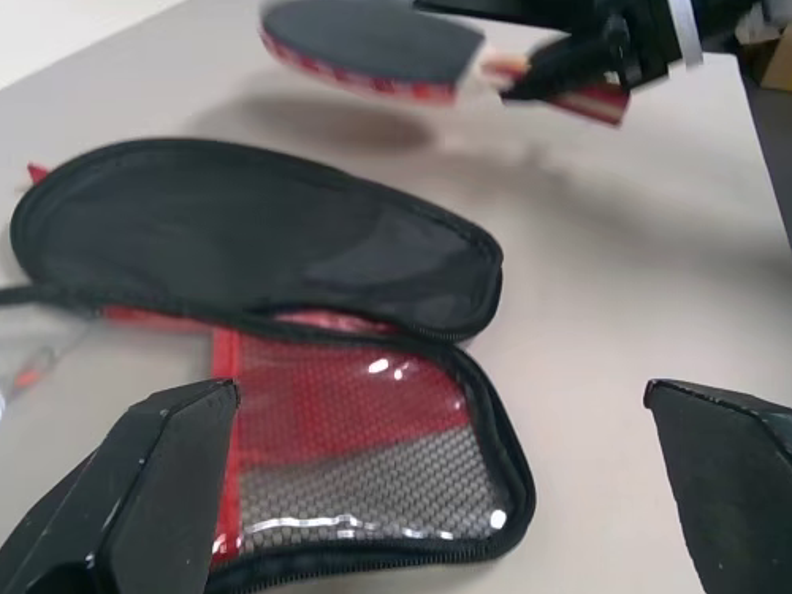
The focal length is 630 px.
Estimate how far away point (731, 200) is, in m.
0.431
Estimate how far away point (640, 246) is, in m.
0.384
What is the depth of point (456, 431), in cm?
26.4
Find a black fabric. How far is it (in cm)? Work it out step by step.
Location: (135, 233)
Edge pixels: (25, 197), (499, 267)
Size in the image = √((499 - 25)² + (267 - 197)²) = 479 px
Real size ≈ 27.9 cm
Depth = focal length · real size / size in the image = 630 · 27.9 / 479 = 36.7 cm
